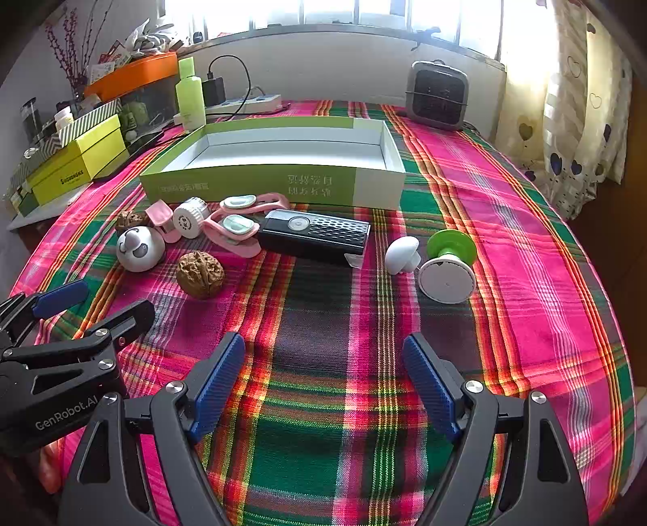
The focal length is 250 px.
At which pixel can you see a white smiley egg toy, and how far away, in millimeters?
(140, 248), 144 millimeters

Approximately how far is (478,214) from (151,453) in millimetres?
297

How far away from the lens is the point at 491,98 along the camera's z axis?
46.0cm

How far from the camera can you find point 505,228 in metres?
0.185

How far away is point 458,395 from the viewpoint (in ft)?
0.214

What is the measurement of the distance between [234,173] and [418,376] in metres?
0.184

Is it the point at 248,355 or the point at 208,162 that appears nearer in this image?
the point at 248,355

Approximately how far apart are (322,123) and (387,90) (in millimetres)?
430

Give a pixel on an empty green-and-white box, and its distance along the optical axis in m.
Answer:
(279, 184), 0.183 m

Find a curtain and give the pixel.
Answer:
[578, 134]

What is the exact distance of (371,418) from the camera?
3.75 inches

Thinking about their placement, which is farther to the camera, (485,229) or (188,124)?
(188,124)

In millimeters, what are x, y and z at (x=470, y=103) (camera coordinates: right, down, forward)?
(426, -479, 492)

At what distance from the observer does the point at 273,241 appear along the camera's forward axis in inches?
5.82

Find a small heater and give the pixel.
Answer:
(438, 94)

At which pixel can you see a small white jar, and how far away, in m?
[189, 217], 0.156 m

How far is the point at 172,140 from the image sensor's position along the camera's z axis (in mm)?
350

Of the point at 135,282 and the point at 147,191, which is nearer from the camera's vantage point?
the point at 135,282

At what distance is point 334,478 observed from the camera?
0.077 meters

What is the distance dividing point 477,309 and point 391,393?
3.04 inches

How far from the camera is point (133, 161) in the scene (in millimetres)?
309

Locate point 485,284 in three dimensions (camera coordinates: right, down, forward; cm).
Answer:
(11.1, 0.9, 14.3)
